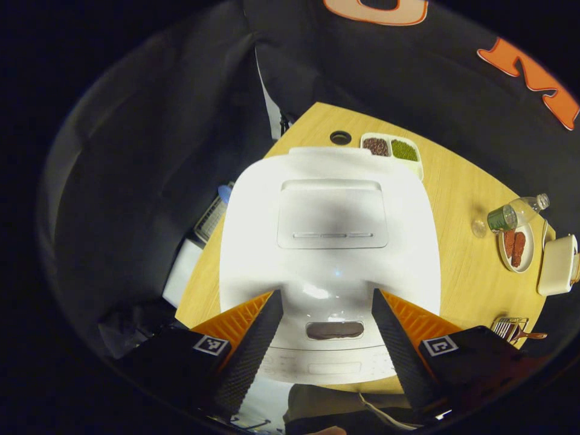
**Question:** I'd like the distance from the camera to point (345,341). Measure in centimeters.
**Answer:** 13.8 cm.

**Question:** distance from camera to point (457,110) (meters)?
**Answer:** 0.289 m.

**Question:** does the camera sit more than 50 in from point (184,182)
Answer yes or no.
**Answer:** No.

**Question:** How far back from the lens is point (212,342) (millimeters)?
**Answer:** 73 mm.

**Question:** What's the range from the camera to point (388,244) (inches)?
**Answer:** 6.4 in.

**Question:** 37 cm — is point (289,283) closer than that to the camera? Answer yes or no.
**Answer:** Yes.

